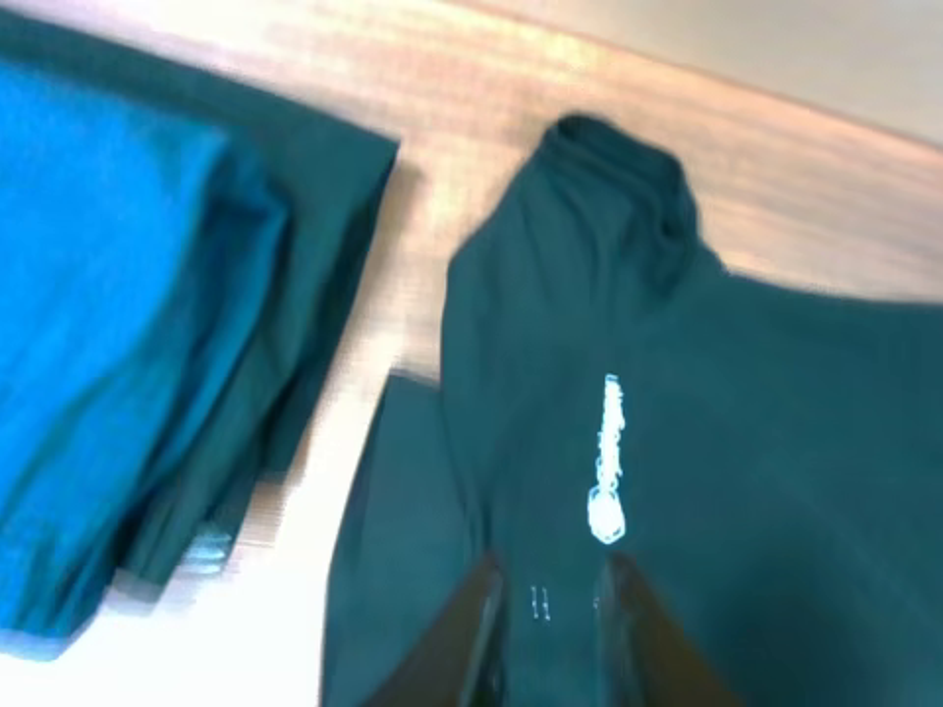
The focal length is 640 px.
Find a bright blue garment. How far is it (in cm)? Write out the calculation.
Pixel: (110, 217)
Endpoints: (108, 97), (108, 580)
Span in pixels = 580 − 97 = 483 px
Real span ≈ 21.1 cm
Distance from the camera = focal length × real span ÷ span in pixels = 640 × 21.1 ÷ 483 = 28.0 cm
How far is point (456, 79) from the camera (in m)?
0.428
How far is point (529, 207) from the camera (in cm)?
41.6
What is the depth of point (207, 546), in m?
0.308
